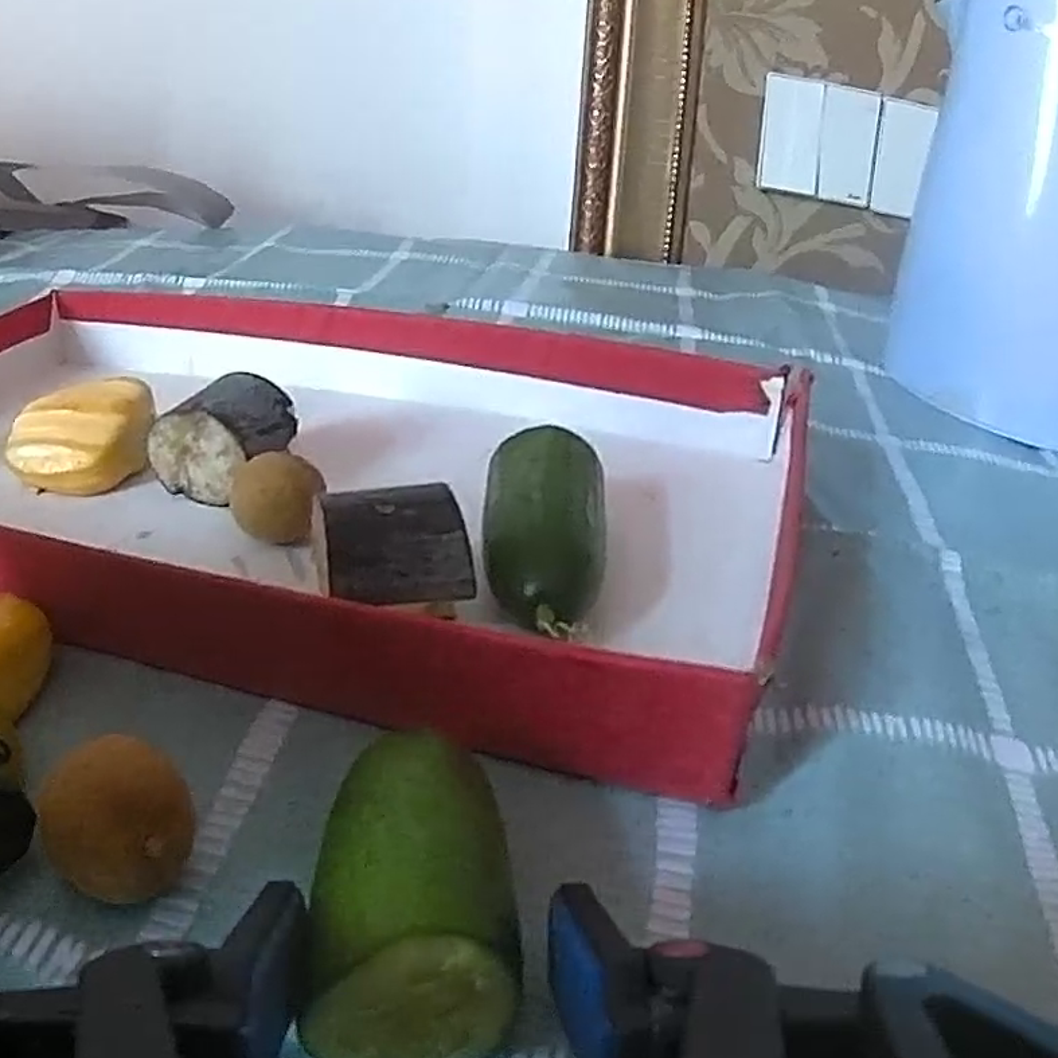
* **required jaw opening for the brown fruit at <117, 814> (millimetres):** 31
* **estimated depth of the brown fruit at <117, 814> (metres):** 0.170
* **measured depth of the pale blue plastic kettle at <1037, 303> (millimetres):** 381
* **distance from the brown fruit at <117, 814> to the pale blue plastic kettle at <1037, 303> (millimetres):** 439
